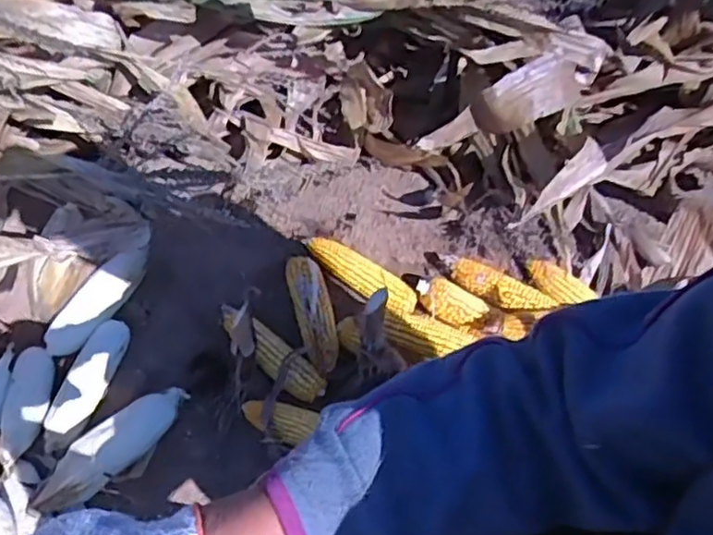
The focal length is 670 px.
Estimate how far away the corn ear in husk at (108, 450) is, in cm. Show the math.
Edges: (33, 498), (187, 397)
True span ≈ 23.6 cm
Span in pixels = √((187 − 33)² + (498 − 397)²) = 184 px
Depth = focal length × true span ÷ span in pixels = 670 × 23.6 ÷ 184 = 85.9 cm
